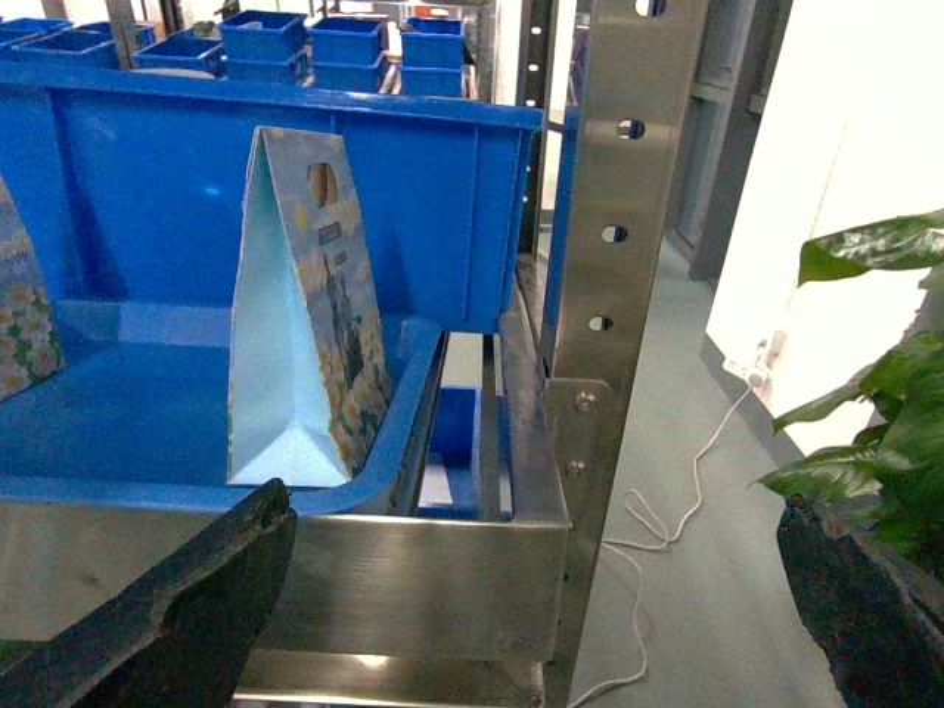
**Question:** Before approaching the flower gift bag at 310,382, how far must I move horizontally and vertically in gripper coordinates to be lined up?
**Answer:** left: 3.4 inches / down: 2.5 inches

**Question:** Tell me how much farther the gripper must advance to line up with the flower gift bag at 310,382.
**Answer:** 5.4 inches

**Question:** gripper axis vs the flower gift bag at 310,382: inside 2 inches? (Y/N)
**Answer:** N

